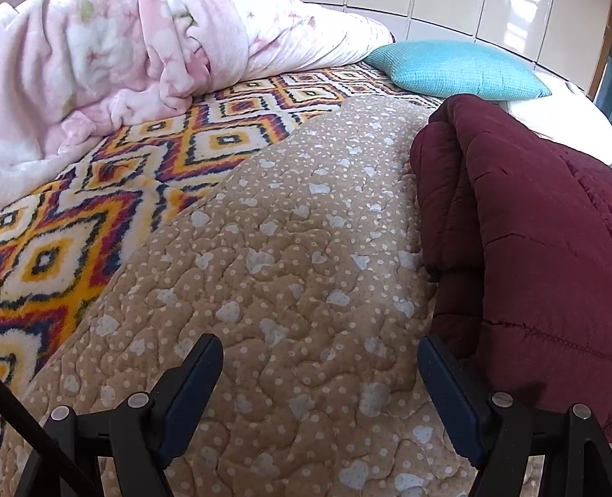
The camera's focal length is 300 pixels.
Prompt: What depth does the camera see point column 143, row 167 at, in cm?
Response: 26.5 cm

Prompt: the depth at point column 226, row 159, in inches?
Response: 11.3 in

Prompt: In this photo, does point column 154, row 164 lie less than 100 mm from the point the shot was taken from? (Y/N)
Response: N

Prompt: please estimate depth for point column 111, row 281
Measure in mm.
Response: 159 mm

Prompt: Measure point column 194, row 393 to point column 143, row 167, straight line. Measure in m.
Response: 0.258 m

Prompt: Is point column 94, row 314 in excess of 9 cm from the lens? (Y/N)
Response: Y

